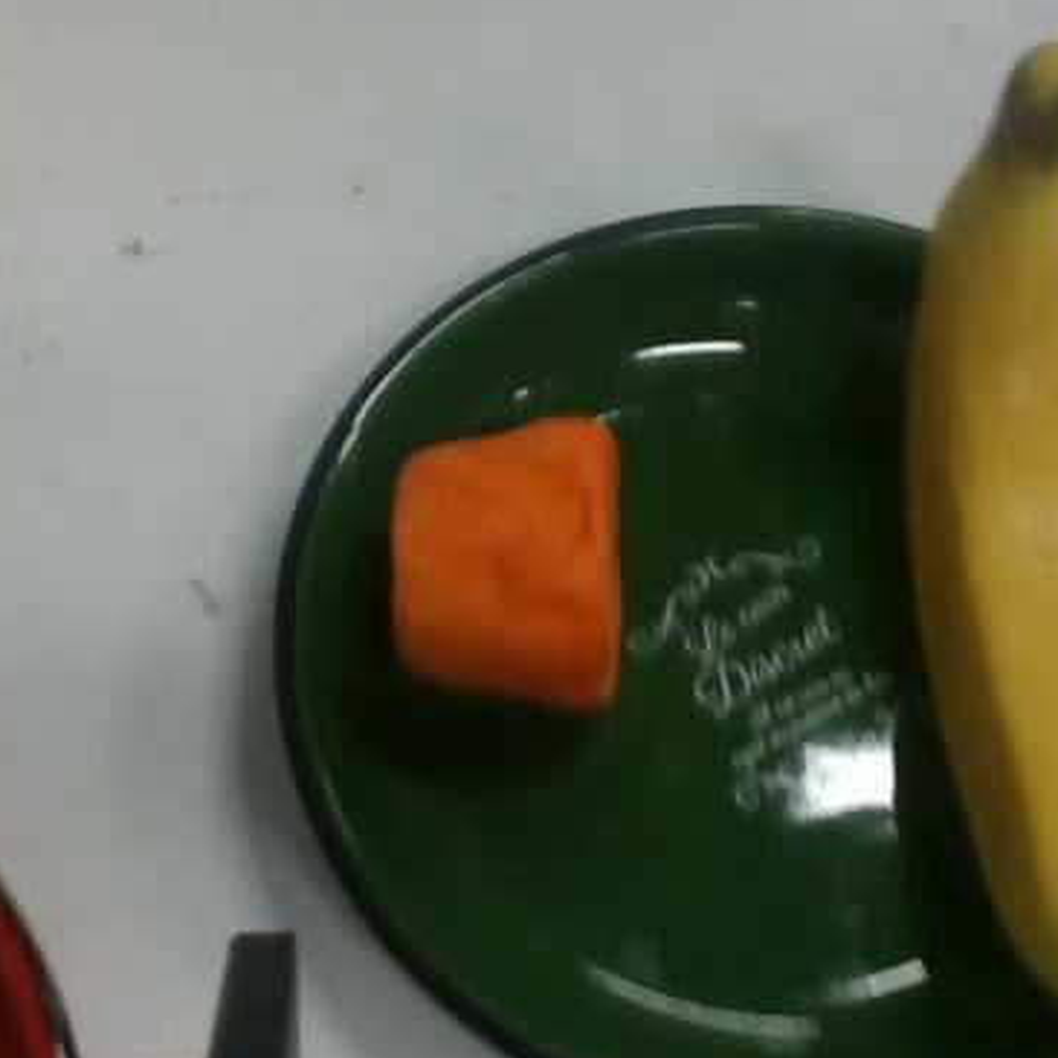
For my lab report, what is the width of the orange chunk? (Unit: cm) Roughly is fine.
5
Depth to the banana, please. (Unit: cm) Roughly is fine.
36
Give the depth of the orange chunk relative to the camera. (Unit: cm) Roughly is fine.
37
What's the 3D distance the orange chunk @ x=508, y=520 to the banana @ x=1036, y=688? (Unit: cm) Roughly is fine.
11
